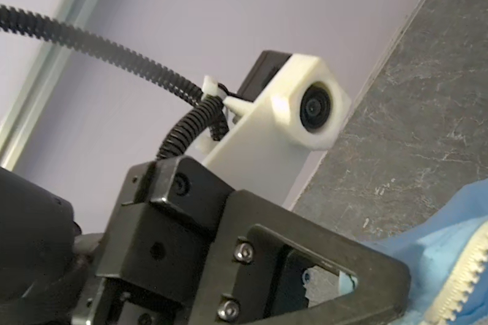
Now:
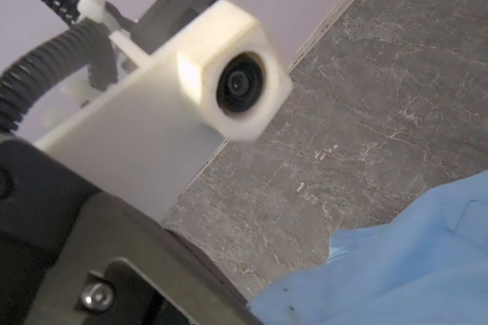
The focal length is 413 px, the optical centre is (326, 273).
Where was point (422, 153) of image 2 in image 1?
[474, 167]
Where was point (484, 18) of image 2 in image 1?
out of view
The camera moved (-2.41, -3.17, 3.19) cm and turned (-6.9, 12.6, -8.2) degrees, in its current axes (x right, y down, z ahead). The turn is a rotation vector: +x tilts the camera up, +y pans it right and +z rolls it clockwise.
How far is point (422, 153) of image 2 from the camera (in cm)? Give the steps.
Same point in image 1: (474, 167)
Lens distortion: small, but non-square pixels can throw off triangulation
Depth ≈ 48.6 cm
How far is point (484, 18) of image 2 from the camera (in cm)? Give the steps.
Same point in image 1: out of view, so can't triangulate
Depth ≈ 50.2 cm
